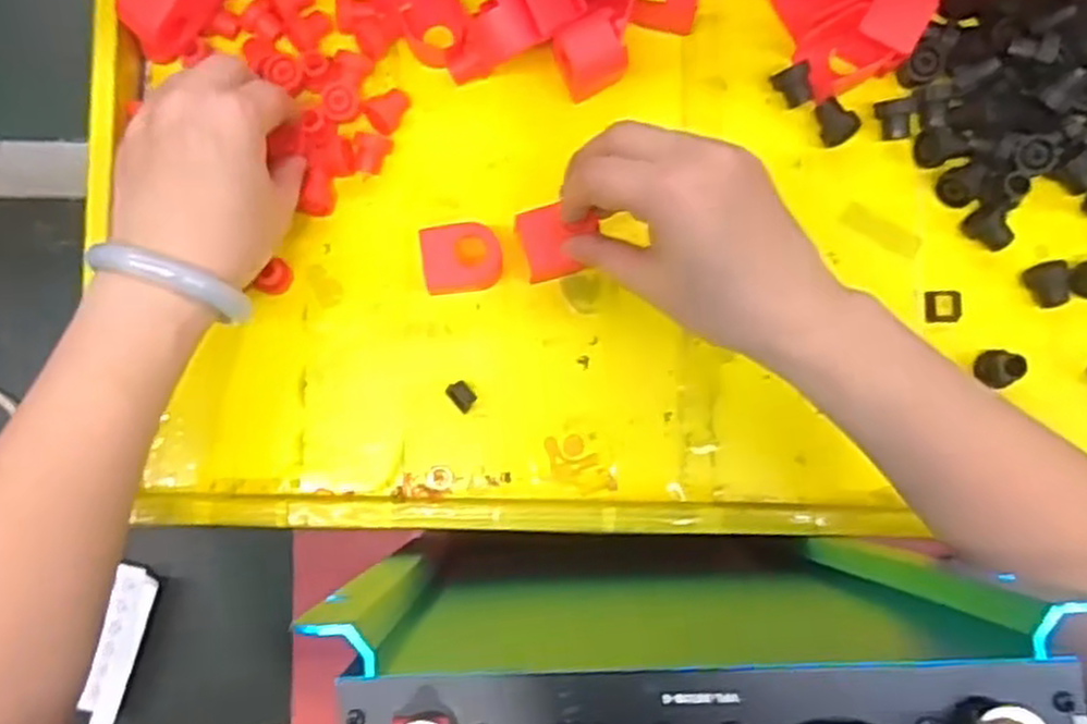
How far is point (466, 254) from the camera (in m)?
0.441
